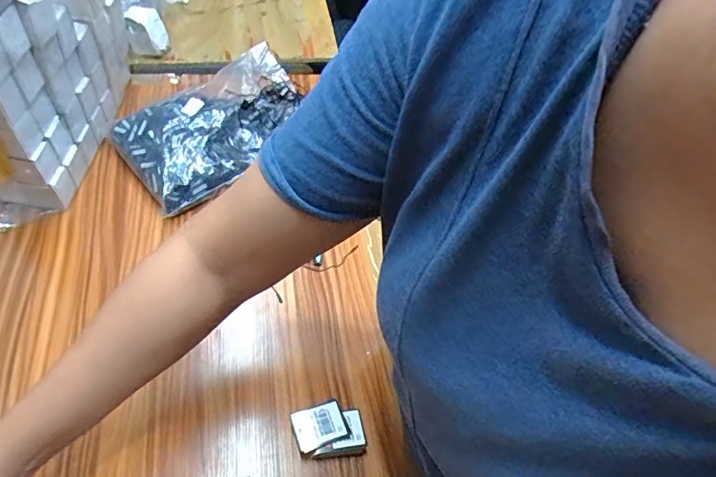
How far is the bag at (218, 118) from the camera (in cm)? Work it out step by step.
Edge pixels: (134, 173), (295, 85)
Physical size ≈ 26.1 cm
Apparent size = sqrt((295 - 134)^2 + (173 - 85)^2) = 183 px
Focal length ≈ 460 px
Depth = focal length * physical size / apparent size = 460 * 26.1 / 183 = 65.6 cm
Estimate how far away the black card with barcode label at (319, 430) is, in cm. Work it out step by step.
Edge pixels: (294, 436), (344, 417)
Physical size ≈ 5.2 cm
Apparent size = sqrt((344 - 294)^2 + (436 - 417)^2) = 53 px
Depth = focal length * physical size / apparent size = 460 * 5.2 / 53 = 45.1 cm
